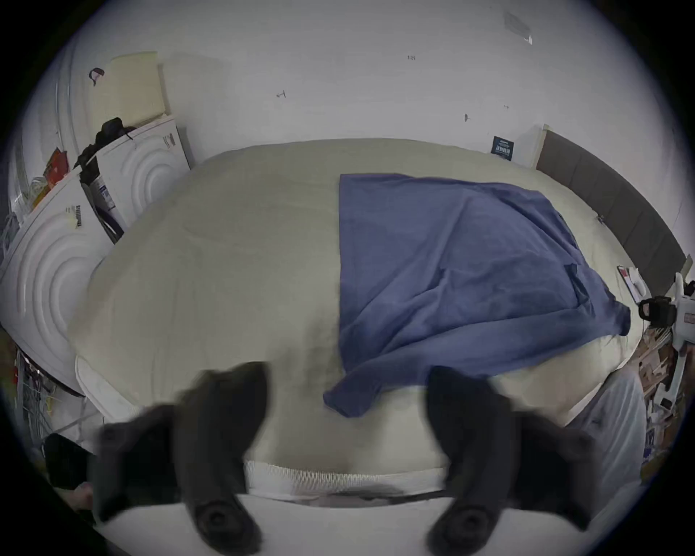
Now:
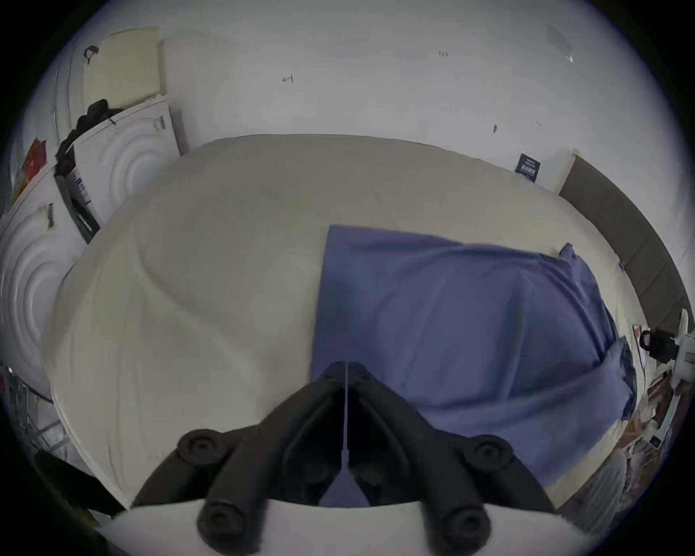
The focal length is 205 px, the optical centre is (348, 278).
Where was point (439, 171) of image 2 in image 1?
[414, 157]
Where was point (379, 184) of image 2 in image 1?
[365, 169]
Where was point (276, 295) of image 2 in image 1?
[302, 231]
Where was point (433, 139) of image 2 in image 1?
[411, 134]
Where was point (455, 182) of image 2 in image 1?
[427, 163]
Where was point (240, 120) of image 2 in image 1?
[242, 134]
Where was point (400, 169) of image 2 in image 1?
[382, 159]
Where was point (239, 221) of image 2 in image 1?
[267, 199]
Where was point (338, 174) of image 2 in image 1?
[333, 166]
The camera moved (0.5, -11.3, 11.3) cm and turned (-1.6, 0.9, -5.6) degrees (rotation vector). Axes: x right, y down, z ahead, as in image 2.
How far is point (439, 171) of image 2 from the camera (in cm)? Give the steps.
Match in image 1: (414, 157)
Lens distortion: too large to triangulate
Depth by eye ≈ 49.7 cm
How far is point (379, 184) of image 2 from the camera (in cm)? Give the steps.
Match in image 1: (365, 169)
Lens distortion: too large to triangulate
Depth by eye ≈ 39.1 cm
